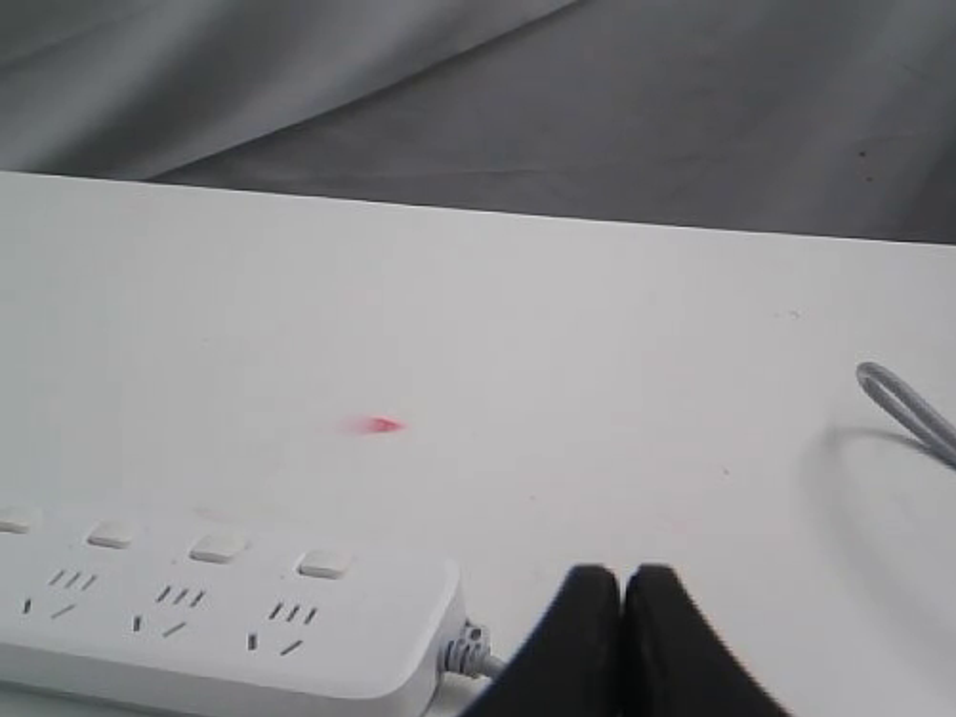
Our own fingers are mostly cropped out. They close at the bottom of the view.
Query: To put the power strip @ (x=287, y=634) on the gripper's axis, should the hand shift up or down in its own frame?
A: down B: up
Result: A: down
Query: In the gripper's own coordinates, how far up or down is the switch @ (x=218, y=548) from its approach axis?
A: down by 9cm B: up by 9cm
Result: A: down by 9cm
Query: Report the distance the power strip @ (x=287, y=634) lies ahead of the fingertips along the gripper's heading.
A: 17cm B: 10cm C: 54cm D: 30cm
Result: A: 17cm
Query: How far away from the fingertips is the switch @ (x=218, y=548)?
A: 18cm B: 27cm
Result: B: 27cm
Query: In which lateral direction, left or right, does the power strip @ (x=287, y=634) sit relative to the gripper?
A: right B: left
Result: B: left
